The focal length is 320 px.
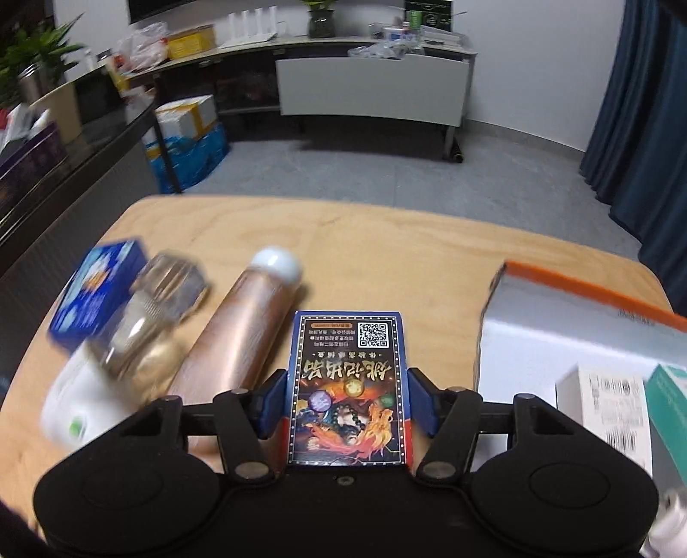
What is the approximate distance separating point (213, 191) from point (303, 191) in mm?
317

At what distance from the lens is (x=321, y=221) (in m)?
0.248

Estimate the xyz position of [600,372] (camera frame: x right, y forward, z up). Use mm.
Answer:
(137, 128, -38)

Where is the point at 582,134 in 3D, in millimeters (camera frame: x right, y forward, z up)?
(1171, 1097, 829)

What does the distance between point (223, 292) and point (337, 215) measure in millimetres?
110

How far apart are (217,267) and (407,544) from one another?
0.216 metres

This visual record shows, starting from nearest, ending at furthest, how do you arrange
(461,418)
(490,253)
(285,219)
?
(461,418)
(490,253)
(285,219)

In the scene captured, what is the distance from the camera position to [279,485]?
5.4 cm

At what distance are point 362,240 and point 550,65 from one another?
1487mm

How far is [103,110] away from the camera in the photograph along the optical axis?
1.307 feet

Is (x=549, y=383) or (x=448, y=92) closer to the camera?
(x=549, y=383)

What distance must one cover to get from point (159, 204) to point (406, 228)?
0.245 m

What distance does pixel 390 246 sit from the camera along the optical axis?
0.750 feet

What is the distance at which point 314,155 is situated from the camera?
1.096 metres

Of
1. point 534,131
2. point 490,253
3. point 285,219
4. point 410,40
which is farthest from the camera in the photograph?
point 534,131

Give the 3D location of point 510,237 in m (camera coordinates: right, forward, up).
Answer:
(0.137, 0.238, 0.053)

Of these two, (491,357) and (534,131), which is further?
(534,131)

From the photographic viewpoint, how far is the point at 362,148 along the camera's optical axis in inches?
44.63

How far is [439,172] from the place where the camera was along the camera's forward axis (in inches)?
40.82

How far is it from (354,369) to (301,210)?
168 millimetres

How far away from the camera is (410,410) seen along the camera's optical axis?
0.121 metres

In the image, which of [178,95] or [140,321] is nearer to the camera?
[140,321]

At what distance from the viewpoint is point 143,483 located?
0.045 m
